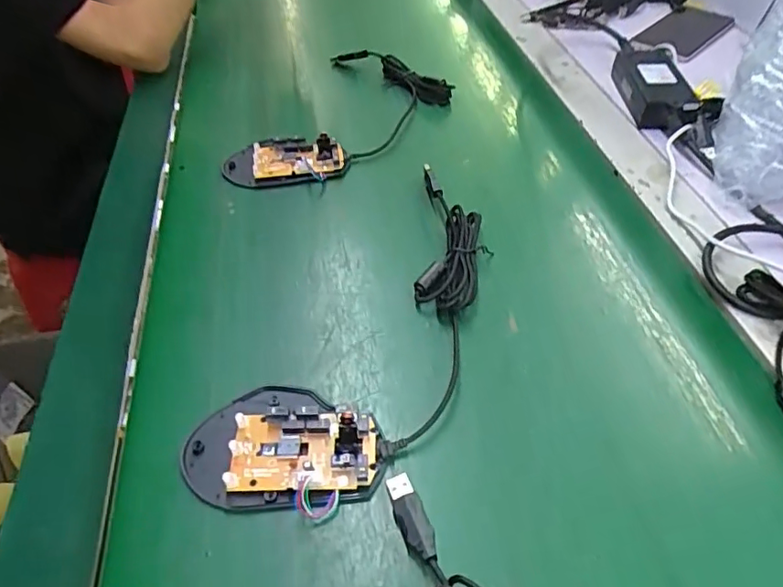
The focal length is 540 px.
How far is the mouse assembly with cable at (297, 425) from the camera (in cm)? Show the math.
Edge pixels: (478, 213), (219, 510)
True span ≈ 26.1 cm
Apparent span = √((478 − 219)² + (510 − 213)²) = 394 px
Depth = focal length × true span / apparent span = 540 × 26.1 / 394 = 35.8 cm
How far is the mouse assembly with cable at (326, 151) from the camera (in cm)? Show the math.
Edge pixels: (233, 185), (406, 65)
True span ≈ 21.6 cm
Apparent span = √((406 − 233)² + (185 − 65)²) = 211 px
Depth = focal length × true span / apparent span = 540 × 21.6 / 211 = 55.3 cm
